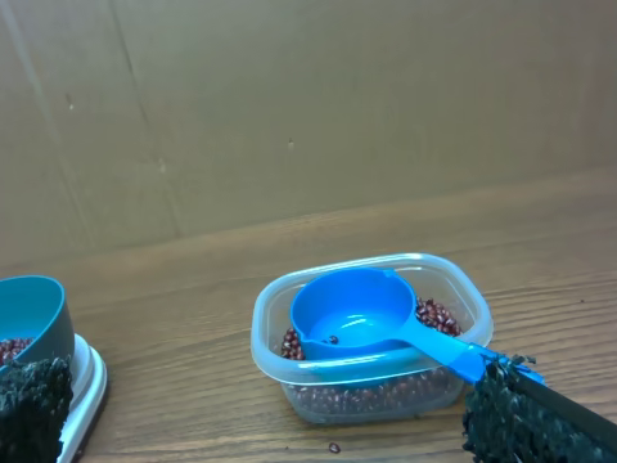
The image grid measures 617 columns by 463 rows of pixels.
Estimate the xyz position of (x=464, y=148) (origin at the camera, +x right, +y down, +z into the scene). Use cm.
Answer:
(22.5, -12.0, 62.0)

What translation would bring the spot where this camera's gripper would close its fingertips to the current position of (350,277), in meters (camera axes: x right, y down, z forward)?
(0.040, 0.002, 0.238)

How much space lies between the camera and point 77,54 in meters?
0.523

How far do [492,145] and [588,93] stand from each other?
137 millimetres

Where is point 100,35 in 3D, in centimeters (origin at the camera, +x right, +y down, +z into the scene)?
(-26.9, -25.4, 51.7)

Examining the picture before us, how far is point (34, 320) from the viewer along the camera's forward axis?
357 mm

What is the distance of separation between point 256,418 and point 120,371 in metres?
0.154

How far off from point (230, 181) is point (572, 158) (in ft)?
1.660

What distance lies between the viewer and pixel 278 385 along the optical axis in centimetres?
34.0

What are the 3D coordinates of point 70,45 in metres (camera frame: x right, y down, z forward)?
(-0.312, -0.243, 0.518)

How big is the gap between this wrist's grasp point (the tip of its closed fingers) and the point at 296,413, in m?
0.241

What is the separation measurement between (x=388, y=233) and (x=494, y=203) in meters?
0.155

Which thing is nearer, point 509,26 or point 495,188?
point 509,26

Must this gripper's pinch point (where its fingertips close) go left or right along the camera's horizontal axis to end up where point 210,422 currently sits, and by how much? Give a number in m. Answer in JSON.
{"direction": "left", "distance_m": 0.068}

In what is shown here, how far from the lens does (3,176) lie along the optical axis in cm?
58.3

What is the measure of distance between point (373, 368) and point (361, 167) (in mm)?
410

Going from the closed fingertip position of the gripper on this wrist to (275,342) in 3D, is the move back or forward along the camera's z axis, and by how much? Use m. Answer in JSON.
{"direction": "forward", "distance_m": 0.211}

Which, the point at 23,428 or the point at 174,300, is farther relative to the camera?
the point at 174,300

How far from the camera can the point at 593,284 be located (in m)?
0.400

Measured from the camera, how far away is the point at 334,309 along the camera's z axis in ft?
1.111

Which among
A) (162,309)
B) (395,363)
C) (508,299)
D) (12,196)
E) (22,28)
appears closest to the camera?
(395,363)

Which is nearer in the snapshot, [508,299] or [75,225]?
[508,299]

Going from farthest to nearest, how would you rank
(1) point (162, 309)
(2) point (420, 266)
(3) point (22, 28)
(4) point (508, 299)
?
(3) point (22, 28)
(1) point (162, 309)
(4) point (508, 299)
(2) point (420, 266)

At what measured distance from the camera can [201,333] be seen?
0.415 meters

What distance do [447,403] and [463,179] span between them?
1.377 ft

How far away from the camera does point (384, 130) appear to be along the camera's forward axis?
1.967 ft

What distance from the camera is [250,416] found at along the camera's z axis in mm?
316
